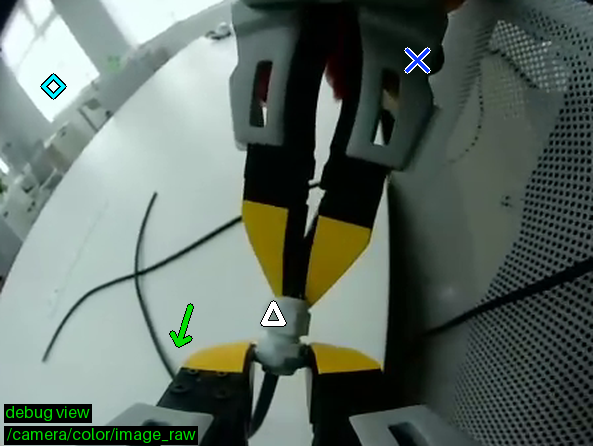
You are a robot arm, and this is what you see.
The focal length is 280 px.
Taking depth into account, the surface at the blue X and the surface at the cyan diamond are 4.074 m apart.
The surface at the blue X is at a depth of 0.076 m.
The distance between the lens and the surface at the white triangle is 0.107 m.
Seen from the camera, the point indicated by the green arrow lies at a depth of 0.265 m.
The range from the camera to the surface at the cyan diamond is 2.212 m.
